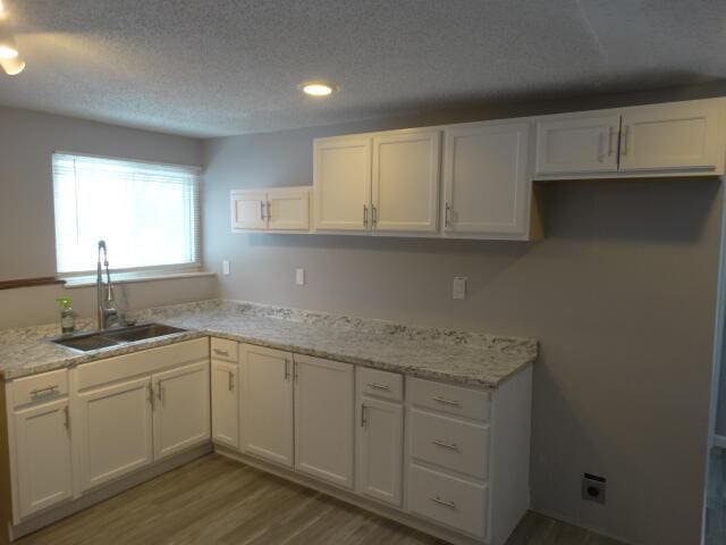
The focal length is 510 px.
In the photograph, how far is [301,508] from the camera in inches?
115

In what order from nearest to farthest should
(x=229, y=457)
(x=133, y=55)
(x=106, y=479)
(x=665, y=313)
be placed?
(x=133, y=55)
(x=665, y=313)
(x=106, y=479)
(x=229, y=457)

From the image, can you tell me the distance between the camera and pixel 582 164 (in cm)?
236

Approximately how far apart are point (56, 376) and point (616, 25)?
2949 millimetres

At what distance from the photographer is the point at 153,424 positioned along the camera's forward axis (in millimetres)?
3148

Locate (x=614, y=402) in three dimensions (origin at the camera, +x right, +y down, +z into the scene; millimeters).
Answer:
(1306, 675, 2637)

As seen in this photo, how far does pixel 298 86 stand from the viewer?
2.52 metres

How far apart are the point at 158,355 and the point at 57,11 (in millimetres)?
2040

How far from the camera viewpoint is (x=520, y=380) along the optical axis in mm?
2697

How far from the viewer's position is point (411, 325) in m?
3.23

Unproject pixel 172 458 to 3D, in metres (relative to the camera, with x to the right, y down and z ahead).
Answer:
(-1.24, 1.22, 3.32)

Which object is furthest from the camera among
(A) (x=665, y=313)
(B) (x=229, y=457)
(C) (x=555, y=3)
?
(B) (x=229, y=457)

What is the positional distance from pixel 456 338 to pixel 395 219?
81 cm

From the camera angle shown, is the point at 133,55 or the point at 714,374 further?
the point at 714,374

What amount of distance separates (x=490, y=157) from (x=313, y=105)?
3.47ft

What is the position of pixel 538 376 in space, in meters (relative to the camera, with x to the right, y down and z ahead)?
(0.98, 0.58, 2.84)

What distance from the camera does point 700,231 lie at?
7.77 ft

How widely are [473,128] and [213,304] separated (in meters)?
2.60

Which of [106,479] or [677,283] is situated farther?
[106,479]

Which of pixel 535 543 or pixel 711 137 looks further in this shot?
pixel 535 543

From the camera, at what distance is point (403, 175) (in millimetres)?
2865

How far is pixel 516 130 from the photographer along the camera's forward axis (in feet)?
8.26

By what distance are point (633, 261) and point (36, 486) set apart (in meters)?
3.23
